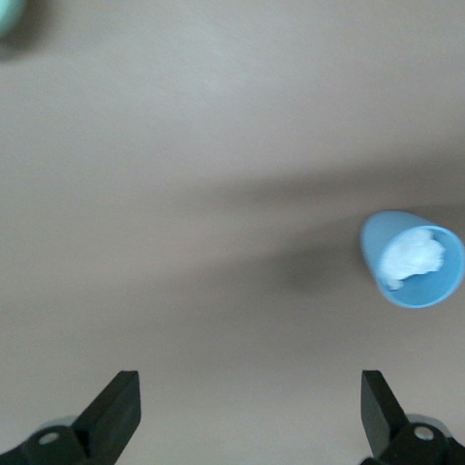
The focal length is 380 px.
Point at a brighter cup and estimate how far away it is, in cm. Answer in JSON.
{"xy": [421, 291], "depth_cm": 35.9}
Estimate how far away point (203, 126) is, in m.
0.383
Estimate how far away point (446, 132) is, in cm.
39.7
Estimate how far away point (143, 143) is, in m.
0.386
